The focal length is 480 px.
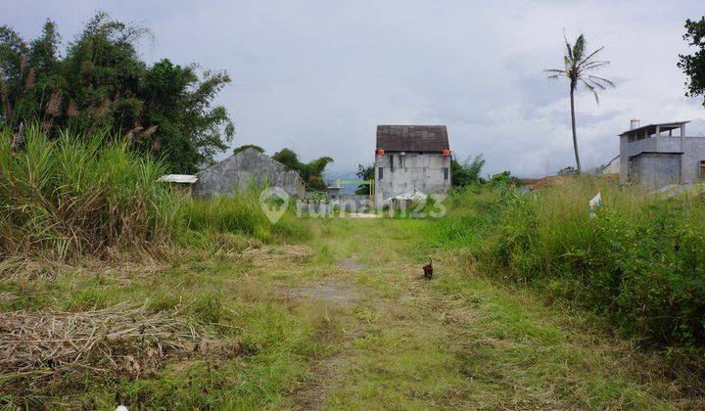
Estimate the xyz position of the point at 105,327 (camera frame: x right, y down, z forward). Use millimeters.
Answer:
(-1560, 769, 3045)

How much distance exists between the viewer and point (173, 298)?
3.85 metres

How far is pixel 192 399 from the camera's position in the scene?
2.45 metres

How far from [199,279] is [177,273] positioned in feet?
1.68

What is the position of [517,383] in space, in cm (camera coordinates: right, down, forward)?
(97, 104, 284)

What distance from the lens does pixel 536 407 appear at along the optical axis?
8.36 ft

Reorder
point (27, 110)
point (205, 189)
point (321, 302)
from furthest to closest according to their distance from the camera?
1. point (205, 189)
2. point (27, 110)
3. point (321, 302)

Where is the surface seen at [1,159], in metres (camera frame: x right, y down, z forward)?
(-4.21, -0.56, 5.79)

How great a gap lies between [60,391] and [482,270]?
455cm

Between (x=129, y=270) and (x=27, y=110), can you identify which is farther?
(x=27, y=110)

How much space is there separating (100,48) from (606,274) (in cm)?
2003

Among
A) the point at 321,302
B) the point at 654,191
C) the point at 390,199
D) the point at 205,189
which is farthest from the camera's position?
the point at 390,199

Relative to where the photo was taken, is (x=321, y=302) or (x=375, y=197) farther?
(x=375, y=197)

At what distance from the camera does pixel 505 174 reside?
79.3ft

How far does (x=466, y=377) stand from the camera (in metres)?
2.93

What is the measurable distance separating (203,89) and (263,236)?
16.1 m

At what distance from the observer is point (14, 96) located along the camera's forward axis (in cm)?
1475

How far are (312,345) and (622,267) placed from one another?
2.34m

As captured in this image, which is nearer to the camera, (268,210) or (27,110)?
(268,210)

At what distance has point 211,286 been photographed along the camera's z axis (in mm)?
5152

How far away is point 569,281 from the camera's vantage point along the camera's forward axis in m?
4.55

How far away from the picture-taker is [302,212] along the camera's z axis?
13.2m

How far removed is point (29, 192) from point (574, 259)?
20.1 ft
